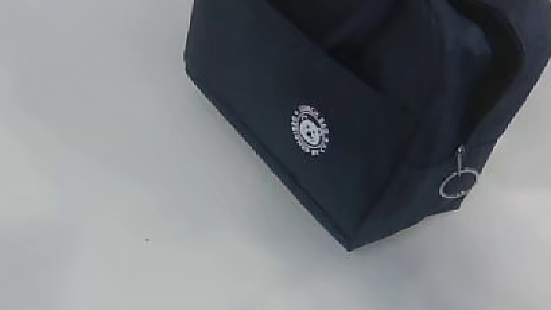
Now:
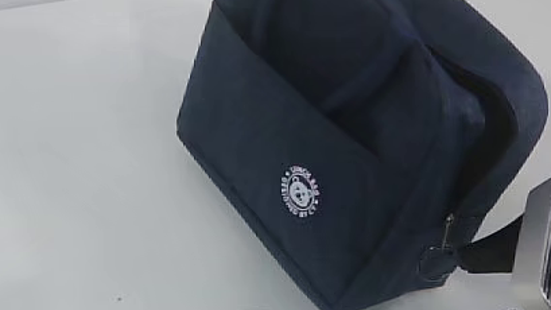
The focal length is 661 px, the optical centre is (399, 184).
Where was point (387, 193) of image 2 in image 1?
[395, 130]
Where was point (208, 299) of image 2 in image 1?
[230, 236]
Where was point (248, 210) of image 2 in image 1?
[262, 147]
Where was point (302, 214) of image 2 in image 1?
[314, 152]
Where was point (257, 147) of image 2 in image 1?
[264, 86]
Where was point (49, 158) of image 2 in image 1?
[62, 105]
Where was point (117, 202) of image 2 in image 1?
[134, 146]
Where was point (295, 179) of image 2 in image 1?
[304, 118]
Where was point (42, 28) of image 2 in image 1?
out of view
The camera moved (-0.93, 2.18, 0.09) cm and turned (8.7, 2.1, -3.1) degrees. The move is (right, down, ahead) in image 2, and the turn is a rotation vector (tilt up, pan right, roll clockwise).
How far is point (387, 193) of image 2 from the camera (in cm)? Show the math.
Same point in image 1: (395, 130)
Lens distortion: small
With the camera's turn undone = (395, 130) rotated by (-8.7, -2.1, 3.1) degrees = (371, 230)
Parallax in y = 230 - 193 = 37 px
Pixels from centre = 230 - 184 = 46 px
Depth = (focal length × move down - pixels from centre × move ahead) / parallax = (661 × 2.18 - 46 × 0.09) / 37 = (1440.98 - 4.14) / 37 = 1436.84 / 37 = 38.8 cm
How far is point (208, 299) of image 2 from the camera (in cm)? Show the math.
Same point in image 1: (230, 236)
Lens distortion: small
With the camera's turn undone = (230, 236) rotated by (-8.7, -2.1, 3.1) degrees = (194, 330)
Parallax in y = 330 - 299 = 31 px
Pixels from centre = 330 - 184 = 146 px
Depth = (focal length × move down - pixels from centre × move ahead) / parallax = (661 × 2.18 - 146 × 0.09) / 31 = (1440.98 - 13.14) / 31 = 1427.84 / 31 = 46.1 cm
